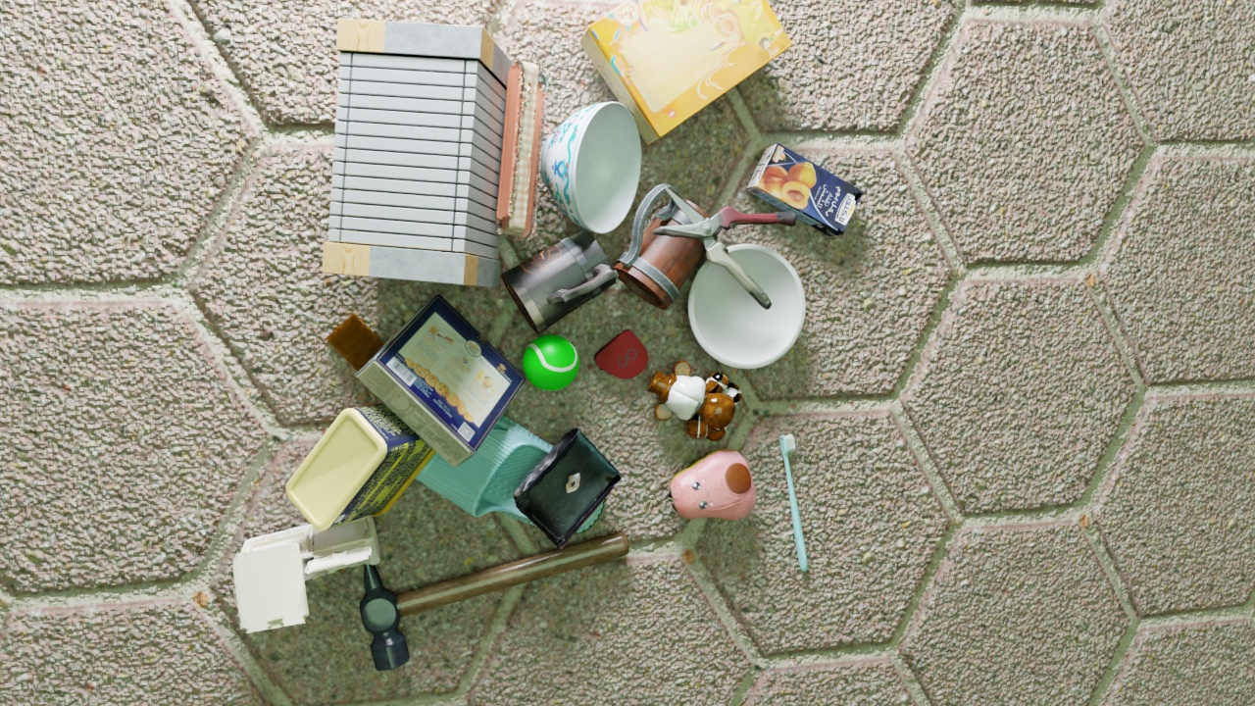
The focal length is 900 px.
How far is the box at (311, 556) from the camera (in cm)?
94.2
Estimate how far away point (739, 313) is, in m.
1.073
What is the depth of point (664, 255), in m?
1.000
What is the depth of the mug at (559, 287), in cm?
101.3
